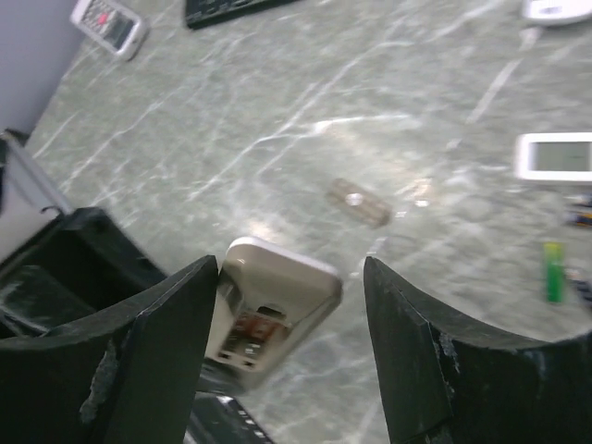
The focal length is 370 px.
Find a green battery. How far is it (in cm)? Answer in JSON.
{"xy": [553, 249], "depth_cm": 26.2}
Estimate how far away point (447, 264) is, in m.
0.295
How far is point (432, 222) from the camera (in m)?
0.304
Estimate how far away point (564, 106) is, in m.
0.276
